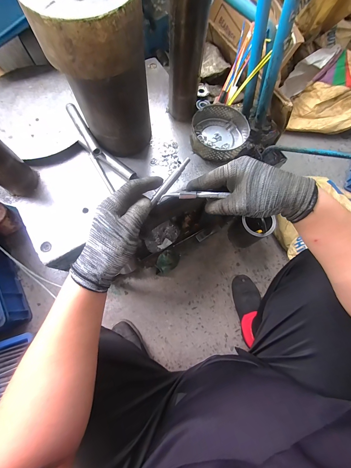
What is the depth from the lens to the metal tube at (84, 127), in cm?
45.4
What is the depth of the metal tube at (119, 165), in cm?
45.0
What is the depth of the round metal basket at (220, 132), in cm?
48.5
